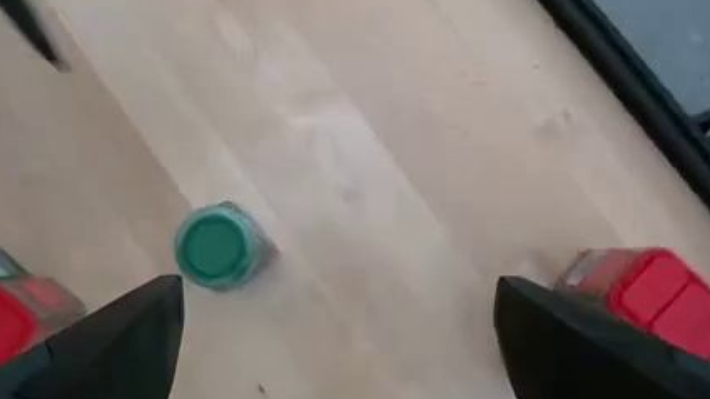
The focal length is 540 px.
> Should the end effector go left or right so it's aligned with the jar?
Left, as far as I can tell.
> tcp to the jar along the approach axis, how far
The jar is 17.0 cm ahead.
